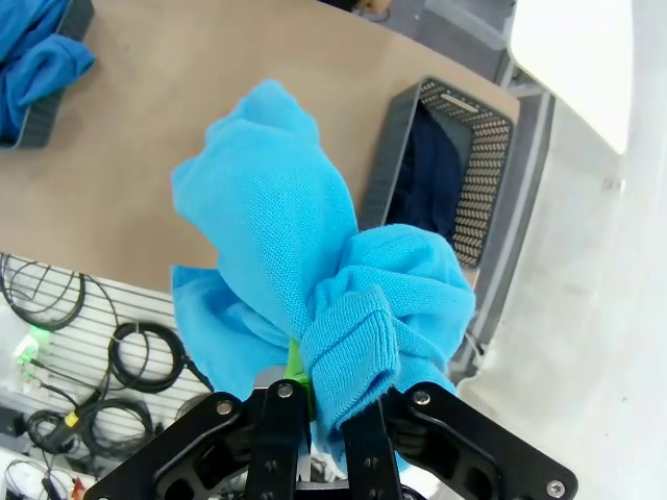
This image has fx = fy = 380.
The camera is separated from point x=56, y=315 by 68.5 cm.
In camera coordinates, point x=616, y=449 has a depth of 104.8 cm.
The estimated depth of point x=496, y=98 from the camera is 74.5 cm.
